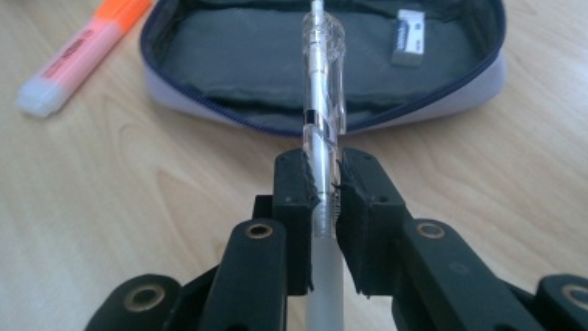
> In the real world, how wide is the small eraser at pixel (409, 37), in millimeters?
17 mm
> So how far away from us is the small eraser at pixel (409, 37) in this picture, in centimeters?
21.2 cm
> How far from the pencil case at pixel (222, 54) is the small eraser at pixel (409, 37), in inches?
4.7 in
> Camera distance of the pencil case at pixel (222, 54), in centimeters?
21.9 cm
